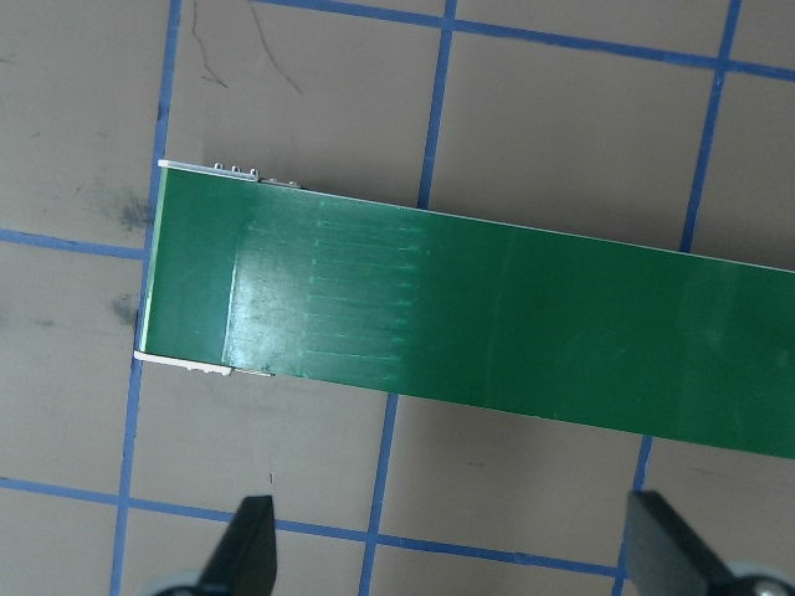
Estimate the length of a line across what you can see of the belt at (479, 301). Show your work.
Physical size ≈ 14.6 cm
Edge pixels: (463, 404), (492, 223)
Apparent size = √((492 − 463)² + (404 − 223)²) = 183 px
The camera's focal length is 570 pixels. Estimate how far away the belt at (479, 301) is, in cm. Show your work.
Depth = focal length × physical size ÷ apparent size = 570 × 14.6 ÷ 183 = 45.5 cm
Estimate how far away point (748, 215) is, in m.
0.516
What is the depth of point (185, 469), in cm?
54.5
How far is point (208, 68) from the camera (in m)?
0.513
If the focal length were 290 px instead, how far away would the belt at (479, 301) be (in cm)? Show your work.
Depth = focal length × physical size ÷ apparent size = 290 × 14.6 ÷ 183 = 23.1 cm
